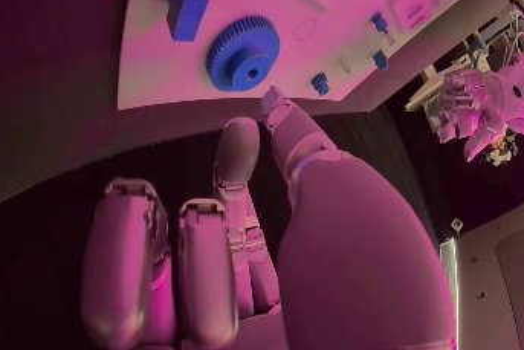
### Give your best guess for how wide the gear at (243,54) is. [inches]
2.3in

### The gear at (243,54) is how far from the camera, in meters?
0.134m

